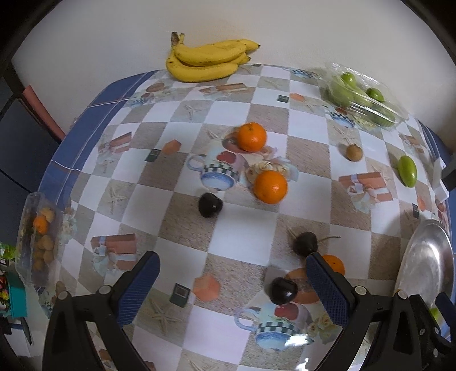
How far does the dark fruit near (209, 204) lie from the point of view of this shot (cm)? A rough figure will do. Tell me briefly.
The camera is 19 cm from the dark fruit near (209, 204).
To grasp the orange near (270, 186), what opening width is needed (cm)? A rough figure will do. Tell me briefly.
It measures about 4 cm.
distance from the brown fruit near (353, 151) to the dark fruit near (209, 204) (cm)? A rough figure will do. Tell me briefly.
I'd say 21 cm.
